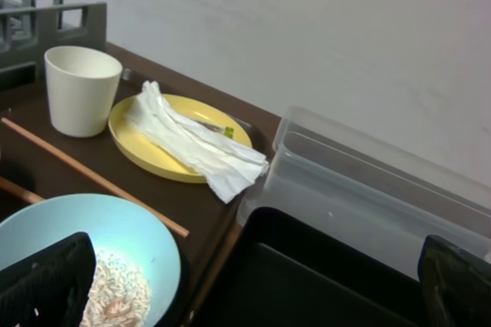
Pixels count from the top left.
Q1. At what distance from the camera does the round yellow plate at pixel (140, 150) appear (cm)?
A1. Approx. 39.2 cm

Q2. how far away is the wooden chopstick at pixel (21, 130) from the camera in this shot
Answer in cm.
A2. Approx. 35.0 cm

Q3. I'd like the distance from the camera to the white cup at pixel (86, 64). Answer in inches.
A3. Approx. 14.6 in

